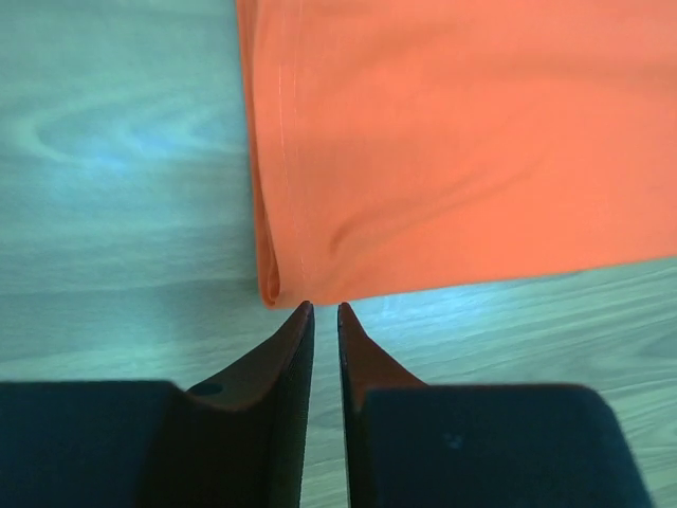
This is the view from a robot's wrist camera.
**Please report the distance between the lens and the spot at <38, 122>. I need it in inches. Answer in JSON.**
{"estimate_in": 6.2}

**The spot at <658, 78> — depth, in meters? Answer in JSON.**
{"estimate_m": 0.228}

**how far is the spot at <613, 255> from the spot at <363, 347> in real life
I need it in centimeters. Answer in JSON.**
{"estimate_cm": 21.0}

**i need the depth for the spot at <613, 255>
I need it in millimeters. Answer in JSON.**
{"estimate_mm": 240}

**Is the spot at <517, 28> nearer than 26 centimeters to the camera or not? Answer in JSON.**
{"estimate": true}

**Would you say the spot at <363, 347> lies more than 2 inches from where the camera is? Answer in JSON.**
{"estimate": true}

